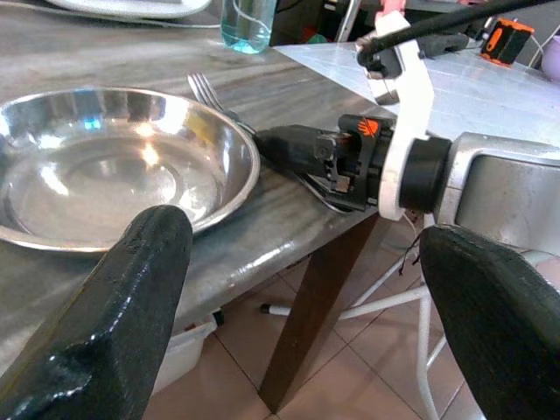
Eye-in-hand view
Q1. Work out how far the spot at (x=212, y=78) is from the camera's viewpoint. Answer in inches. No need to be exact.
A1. The camera is 15in from the spot at (x=212, y=78).

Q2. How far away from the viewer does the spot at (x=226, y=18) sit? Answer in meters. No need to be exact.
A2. Its depth is about 0.47m.

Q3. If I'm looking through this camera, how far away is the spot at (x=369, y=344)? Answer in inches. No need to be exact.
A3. The camera is 38in from the spot at (x=369, y=344).

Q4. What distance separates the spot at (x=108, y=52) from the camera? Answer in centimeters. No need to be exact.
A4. I'd say 36cm.

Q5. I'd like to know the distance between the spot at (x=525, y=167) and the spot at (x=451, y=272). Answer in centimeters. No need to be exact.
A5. approx 10cm

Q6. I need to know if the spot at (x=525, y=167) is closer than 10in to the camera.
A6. yep

